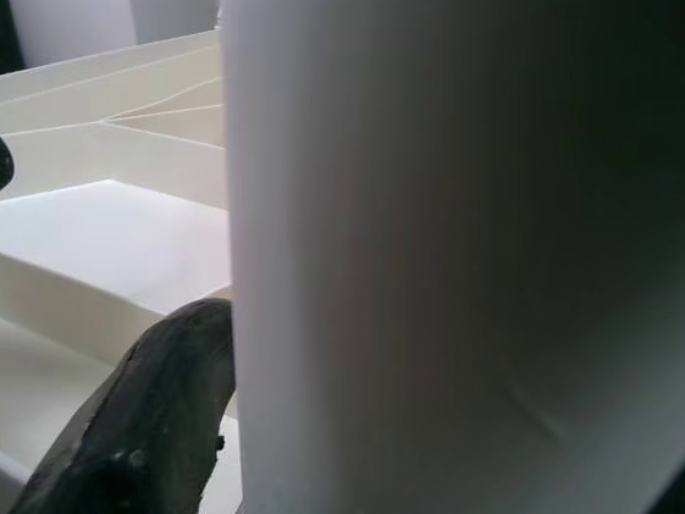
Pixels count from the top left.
What's the z-distance of pixel (307, 242) from the camera? Give it in cm.
approx. 5.8 cm
How far back from the lens is pixel (520, 9)? Give it in cm.
approx. 4.2 cm
Between pixel (532, 34) and pixel (543, 476), how much farther out is the latter? Give it in cm.
approx. 2.3 cm
How far is pixel (656, 398) from me, looking through this camera? Give it in cm.
approx. 6.3 cm
Find the distance between pixel (517, 479) and the camera. Give it in cm.
approx. 6.5 cm
